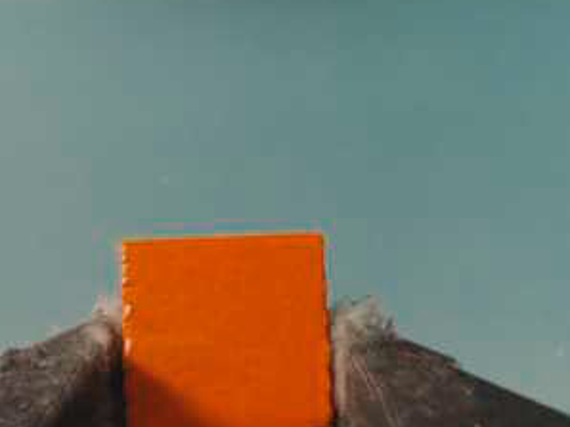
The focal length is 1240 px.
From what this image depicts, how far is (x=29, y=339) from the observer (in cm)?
36.5

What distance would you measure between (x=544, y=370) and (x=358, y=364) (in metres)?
0.245

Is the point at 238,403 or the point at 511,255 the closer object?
the point at 238,403

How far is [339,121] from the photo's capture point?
1.217ft

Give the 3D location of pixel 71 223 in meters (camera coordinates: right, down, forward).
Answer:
(-0.063, 0.003, 0.368)

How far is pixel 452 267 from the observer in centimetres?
36.8

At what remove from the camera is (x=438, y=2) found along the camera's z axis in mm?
374

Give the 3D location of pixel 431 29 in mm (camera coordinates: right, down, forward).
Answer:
(43, -54, 373)

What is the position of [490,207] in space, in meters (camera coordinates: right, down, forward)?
(0.060, -0.002, 0.369)

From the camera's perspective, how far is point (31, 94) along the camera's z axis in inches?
14.58

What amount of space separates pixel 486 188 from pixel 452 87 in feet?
0.104

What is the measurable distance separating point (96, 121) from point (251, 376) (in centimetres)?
24.5

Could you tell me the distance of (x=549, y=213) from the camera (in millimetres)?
369

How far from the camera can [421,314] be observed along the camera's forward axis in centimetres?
36.7

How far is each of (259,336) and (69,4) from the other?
0.840 feet

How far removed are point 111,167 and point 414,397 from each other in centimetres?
26.1

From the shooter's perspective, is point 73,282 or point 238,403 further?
point 73,282

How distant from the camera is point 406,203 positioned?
0.369 m

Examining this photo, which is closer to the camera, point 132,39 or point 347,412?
point 347,412

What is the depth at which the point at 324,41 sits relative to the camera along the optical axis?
373 mm
